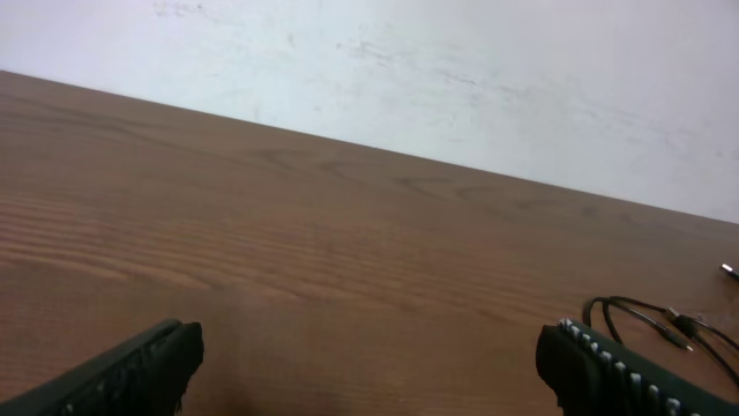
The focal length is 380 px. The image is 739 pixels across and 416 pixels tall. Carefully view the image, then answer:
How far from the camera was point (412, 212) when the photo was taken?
1.587 ft

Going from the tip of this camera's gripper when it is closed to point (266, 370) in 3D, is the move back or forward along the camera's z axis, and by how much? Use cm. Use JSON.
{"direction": "forward", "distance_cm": 16.0}

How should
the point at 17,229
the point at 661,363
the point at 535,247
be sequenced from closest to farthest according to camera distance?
1. the point at 17,229
2. the point at 661,363
3. the point at 535,247

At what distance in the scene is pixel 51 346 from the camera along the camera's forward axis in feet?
0.76

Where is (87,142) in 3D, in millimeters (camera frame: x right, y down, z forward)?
(-326, -75, 425)

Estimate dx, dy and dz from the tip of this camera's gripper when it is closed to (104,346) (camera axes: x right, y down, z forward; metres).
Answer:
(-0.173, 0.056, 0.146)

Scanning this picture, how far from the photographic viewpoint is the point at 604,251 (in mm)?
529

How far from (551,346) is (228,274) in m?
0.28

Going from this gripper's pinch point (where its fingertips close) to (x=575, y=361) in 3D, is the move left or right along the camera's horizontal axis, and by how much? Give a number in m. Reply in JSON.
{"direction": "right", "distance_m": 0.047}

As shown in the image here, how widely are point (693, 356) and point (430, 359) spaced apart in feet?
0.99

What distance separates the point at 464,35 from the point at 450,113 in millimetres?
118

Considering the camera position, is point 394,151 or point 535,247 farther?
point 394,151

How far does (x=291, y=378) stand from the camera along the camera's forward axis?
0.838 ft

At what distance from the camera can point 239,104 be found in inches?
22.37

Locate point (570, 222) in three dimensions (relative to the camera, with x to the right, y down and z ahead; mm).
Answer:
(310, 22, 582)

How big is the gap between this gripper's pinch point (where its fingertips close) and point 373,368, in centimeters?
20.2

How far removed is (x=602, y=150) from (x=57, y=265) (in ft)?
2.56

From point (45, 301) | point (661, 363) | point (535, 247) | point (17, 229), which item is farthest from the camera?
point (535, 247)

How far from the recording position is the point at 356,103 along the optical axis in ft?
1.91

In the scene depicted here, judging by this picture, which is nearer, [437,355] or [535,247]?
[437,355]

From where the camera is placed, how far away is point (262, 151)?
51.5cm

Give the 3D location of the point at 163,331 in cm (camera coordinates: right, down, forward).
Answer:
(-4.7, 2.8, 8.4)

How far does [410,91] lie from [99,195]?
427 millimetres

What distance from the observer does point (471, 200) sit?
55.7cm

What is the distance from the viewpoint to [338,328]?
301 millimetres

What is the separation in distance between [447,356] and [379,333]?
0.06m

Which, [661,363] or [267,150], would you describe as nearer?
[661,363]
